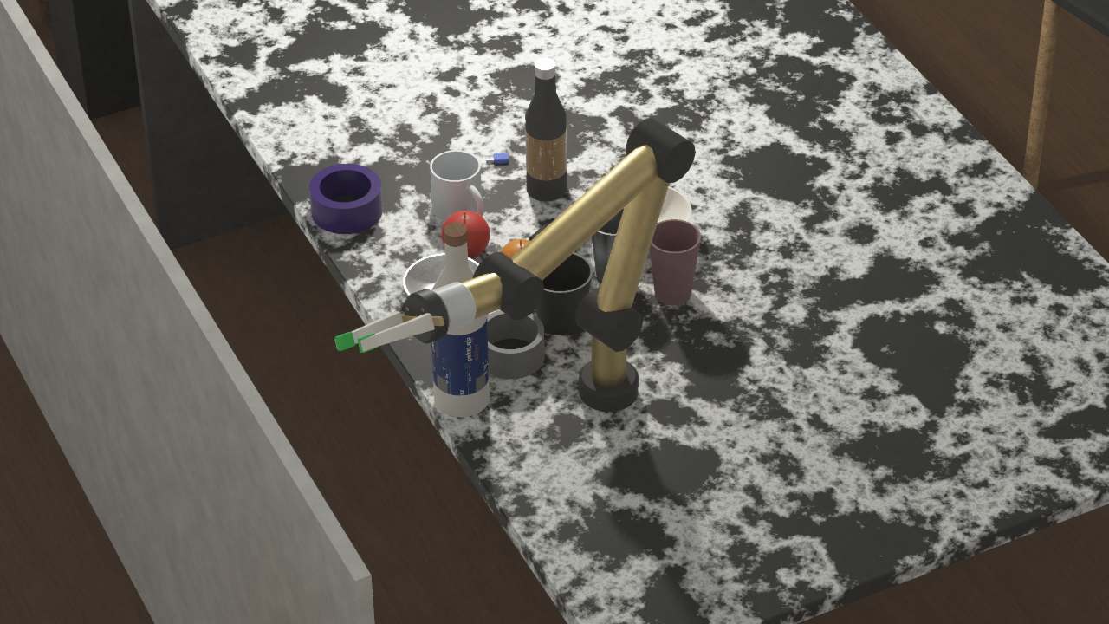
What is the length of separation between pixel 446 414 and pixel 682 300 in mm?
399

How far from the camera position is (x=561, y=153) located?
4.300 m

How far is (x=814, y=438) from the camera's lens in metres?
3.961

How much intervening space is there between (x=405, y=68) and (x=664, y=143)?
35.44 inches

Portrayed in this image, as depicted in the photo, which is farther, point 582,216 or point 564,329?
point 564,329

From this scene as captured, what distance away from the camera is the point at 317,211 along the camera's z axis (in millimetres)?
4287

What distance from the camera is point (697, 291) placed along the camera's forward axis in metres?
4.190

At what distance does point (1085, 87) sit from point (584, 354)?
180.3cm

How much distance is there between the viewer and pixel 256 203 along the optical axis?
5228 millimetres

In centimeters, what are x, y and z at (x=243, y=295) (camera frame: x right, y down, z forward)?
(-54.3, -2.8, 510.9)

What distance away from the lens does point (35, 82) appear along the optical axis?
13.443 feet

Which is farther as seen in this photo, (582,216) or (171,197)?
(171,197)

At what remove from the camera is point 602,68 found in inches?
180.81

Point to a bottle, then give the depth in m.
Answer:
(546,137), 4.266 m

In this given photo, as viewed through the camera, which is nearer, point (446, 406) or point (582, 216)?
point (582, 216)

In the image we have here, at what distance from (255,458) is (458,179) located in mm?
897

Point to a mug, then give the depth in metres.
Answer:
[456, 184], 4.263 metres

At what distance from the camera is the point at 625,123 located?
448.6cm

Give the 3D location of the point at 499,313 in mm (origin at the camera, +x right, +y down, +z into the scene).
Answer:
(-77, 2, 4086)
